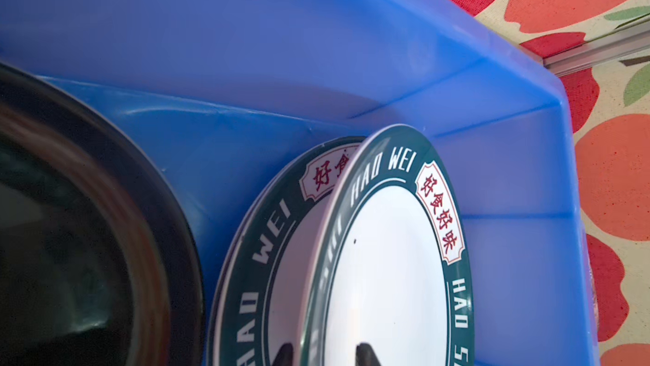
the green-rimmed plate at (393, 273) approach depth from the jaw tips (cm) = 5.9
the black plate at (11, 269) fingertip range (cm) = 9.4
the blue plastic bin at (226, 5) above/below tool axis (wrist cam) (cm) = 9.0 up
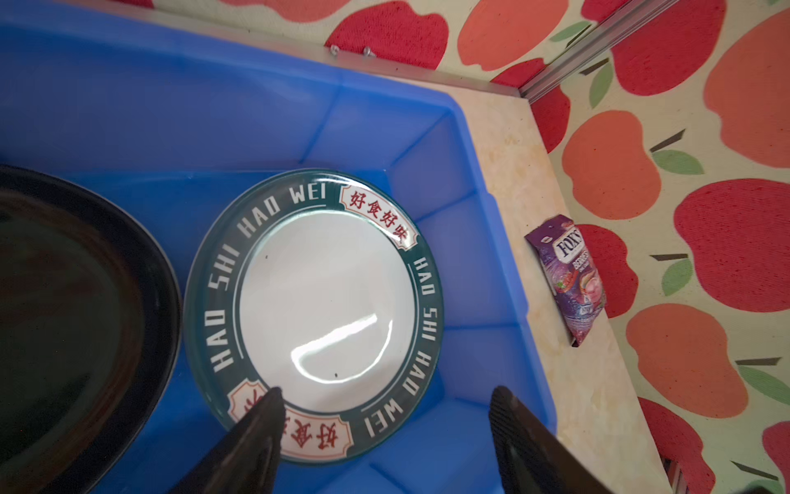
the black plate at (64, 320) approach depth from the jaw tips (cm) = 3.9
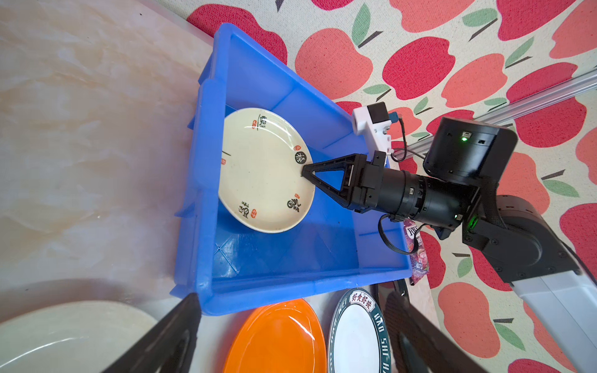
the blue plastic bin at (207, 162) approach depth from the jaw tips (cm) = 8.2
